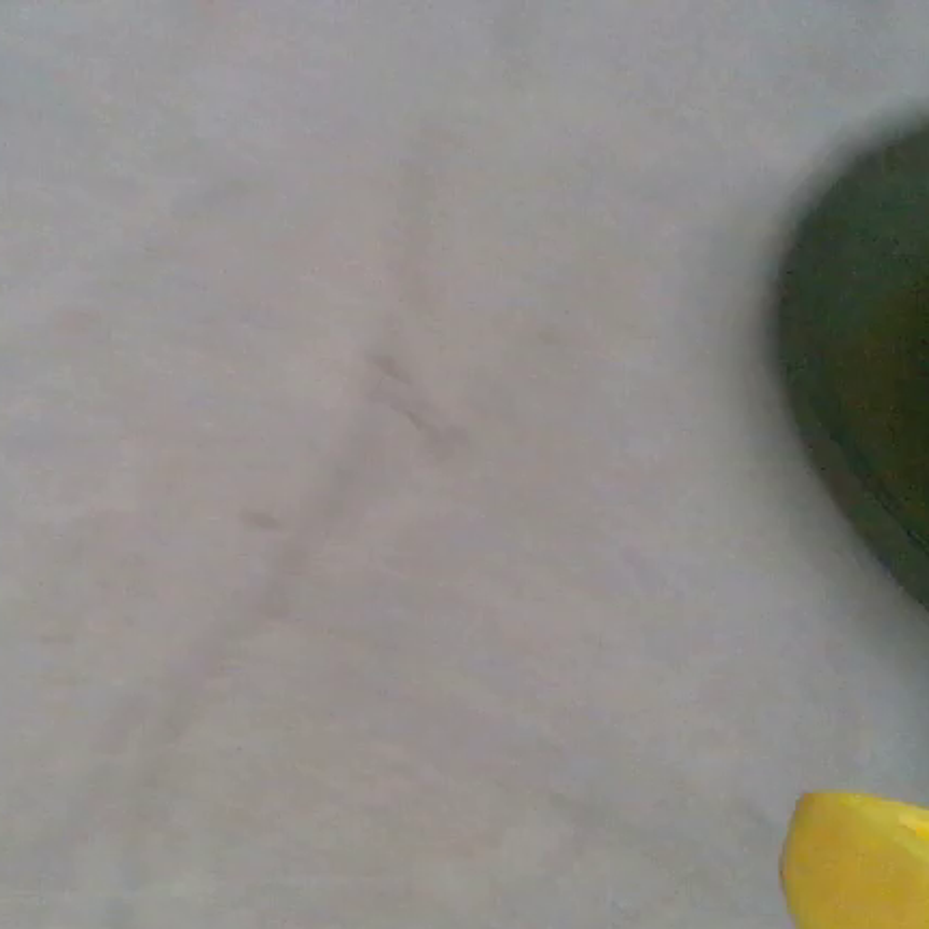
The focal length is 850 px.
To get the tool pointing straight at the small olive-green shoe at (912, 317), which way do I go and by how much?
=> Right: 12.8 centimeters, then up: 3.0 centimeters.
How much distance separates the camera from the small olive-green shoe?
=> 19.3 centimeters.
